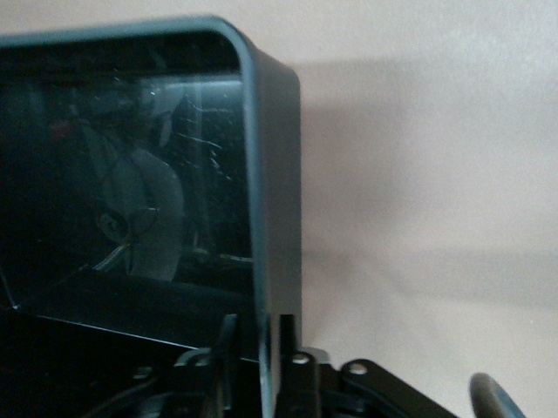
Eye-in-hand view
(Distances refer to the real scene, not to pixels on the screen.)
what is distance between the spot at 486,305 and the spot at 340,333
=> 3.7 inches
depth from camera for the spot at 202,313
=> 10.0 inches
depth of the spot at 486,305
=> 8.0 inches
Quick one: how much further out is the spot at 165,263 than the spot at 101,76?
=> 1.6 inches
